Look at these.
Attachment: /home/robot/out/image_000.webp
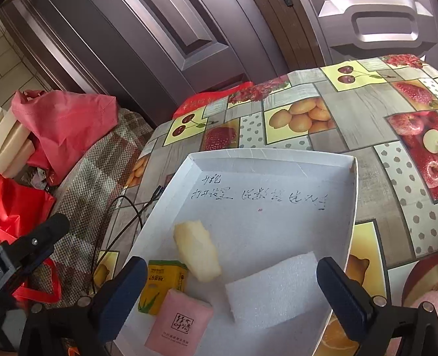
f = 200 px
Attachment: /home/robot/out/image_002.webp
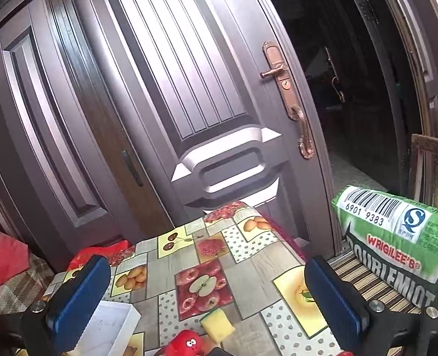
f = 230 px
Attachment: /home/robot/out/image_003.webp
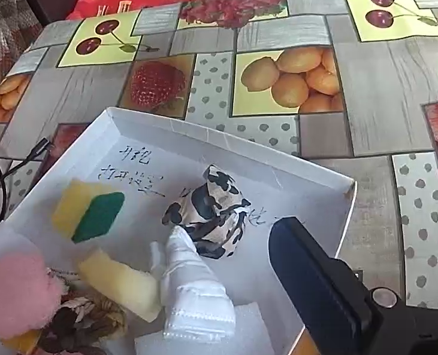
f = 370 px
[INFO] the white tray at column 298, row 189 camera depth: 295 millimeters
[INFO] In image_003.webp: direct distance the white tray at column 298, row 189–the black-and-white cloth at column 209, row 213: 76 millimeters
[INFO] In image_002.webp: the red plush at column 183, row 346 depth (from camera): 278 millimeters
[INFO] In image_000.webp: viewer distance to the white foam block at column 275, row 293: 148 millimeters
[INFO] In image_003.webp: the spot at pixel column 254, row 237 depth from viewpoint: 290 millimeters
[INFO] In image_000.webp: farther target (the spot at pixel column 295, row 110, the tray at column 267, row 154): the spot at pixel column 295, row 110
